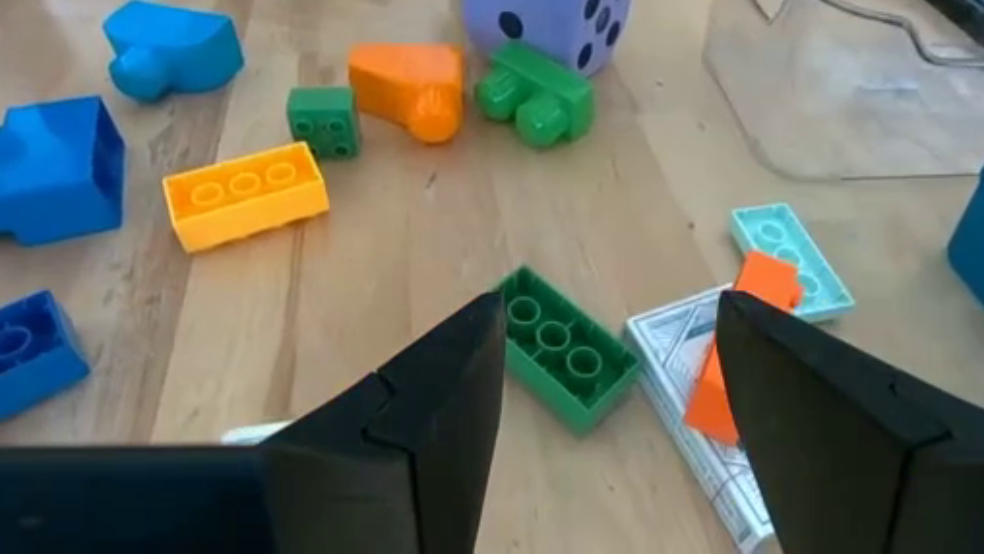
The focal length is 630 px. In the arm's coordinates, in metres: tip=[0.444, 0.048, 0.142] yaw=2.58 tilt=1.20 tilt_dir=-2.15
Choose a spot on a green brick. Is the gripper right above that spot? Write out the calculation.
Green brick: at (566, 347)
Going straight down, the gripper lands: below the image
Offset right in the image ~ -0.001 m
Offset up in the image ~ 0.074 m
Image right, in the arm's axes = (cos(yaw), sin(yaw)) = (cos(2.58), sin(2.58)) = (-0.846, 0.533)
Image up, in the arm's axes = (-sin(yaw), cos(yaw)) = (-0.533, -0.846)
Move = offset right * image right + offset up * image up = -0.001 * (-0.846, 0.533) + 0.074 * (-0.533, -0.846) = (-0.039, -0.063) m
Goal = tip + move = (0.444, 0.048) + (-0.039, -0.063) = (0.405, -0.015) m
Distance to move = sqrt((-0.039)**2 + (-0.063)**2) = 0.074 m
Lined up (within 0.02 m)? 0.074 >= 0.02, so no
